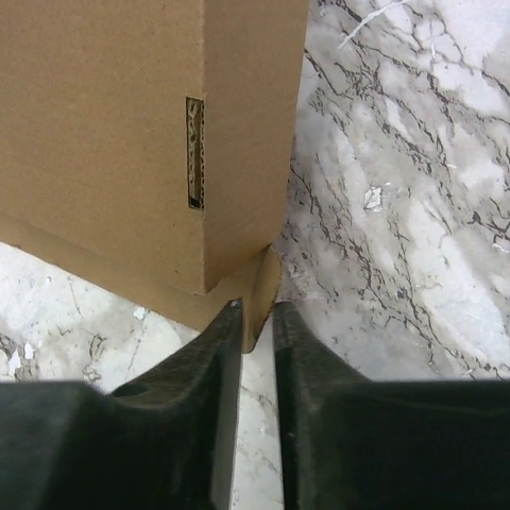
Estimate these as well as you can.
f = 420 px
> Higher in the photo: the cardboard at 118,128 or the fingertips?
In the photo, the cardboard at 118,128 appears higher than the fingertips.
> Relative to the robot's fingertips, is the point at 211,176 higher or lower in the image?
In the image, the point at 211,176 appears higher than the robot's fingertips.
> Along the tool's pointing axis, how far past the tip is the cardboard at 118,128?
Something like 2.2cm.
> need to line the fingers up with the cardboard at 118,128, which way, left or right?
From what I can see, left.
